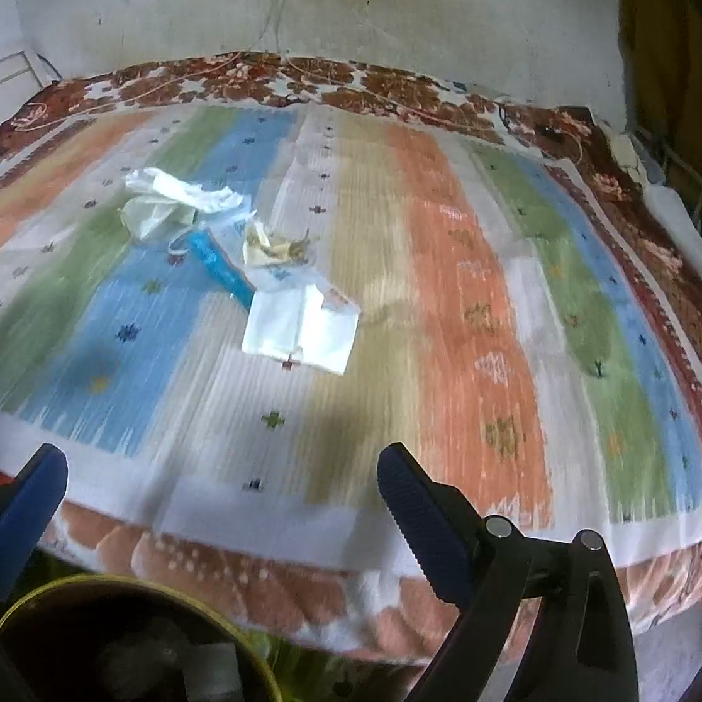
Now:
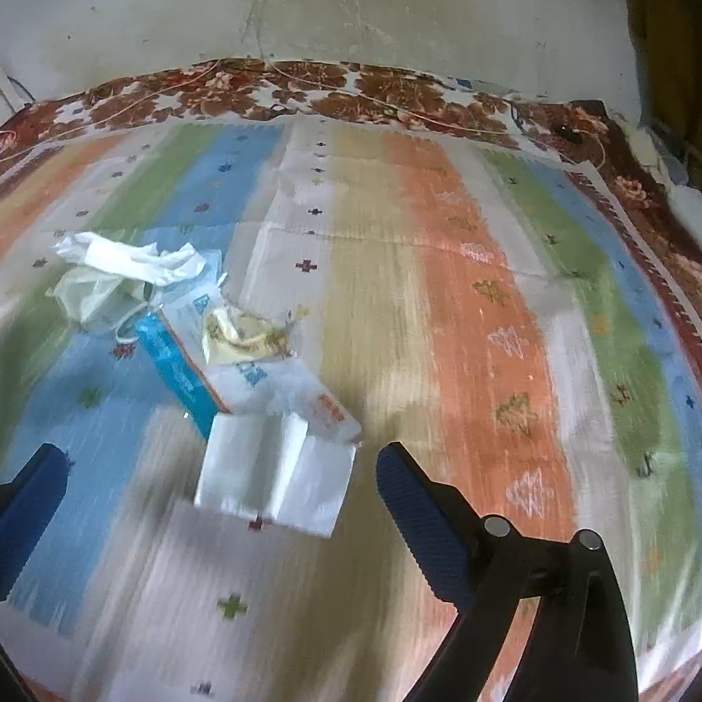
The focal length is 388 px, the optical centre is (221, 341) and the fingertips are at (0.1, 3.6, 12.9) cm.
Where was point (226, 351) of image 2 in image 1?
[260, 255]
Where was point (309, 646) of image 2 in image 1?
[335, 448]
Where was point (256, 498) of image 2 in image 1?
[287, 345]
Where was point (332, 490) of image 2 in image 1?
[342, 344]
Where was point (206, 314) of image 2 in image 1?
[246, 228]
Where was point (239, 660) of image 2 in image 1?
[282, 459]
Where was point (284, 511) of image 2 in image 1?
[309, 354]
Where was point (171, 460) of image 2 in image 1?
[220, 324]
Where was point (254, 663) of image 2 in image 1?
[294, 461]
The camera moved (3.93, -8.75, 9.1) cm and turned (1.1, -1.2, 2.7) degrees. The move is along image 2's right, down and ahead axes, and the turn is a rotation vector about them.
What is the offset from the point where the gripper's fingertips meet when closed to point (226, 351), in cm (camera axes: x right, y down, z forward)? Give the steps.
Same point in image 1: (260, 255)
Lens distortion: small
Without the rotation = (260, 255) rotated by (-1.1, 1.2, -2.7) degrees = (264, 261)
Shift in y = 261 - 351 = -90 px
Pixels from centre = 261 - 341 = -80 px
Depth = (focal length × move down - pixels from centre × move ahead) / shift = (388 × (-8.75) - (-80) × 9.1) / (-90) = (-3395 - (-728)) / (-90) = -2667 / (-90) = 29.6 cm
Right of the camera = (x - centre x) × depth / focal length = (226 - 221) × 29.6 / 388 = 0.4 cm
Down from the camera = (y - centre y) × depth / focal length = (351 - 341) × 29.6 / 388 = 0.8 cm
From the fingertips = (right, down, depth) - fingertips = (0.4, 0.8, 29.6) - (0.1, 3.6, 12.9) = (0.3, -2.8, 16.7) cm
Between the fingers? no
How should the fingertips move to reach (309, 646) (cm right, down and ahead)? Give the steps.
Same point in image 1: (335, 448)
Lens distortion: too large to triangulate
Estimated depth ≈ 15.4 cm
Right of the camera ≈ 4.6 cm
Down from the camera ≈ 16.2 cm
From the fingertips = (right, down, depth) - fingertips = (4.6, 16.2, 15.4) - (0.1, 3.6, 12.9) = (4.5, 12.6, 2.5) cm
Between the fingers? no
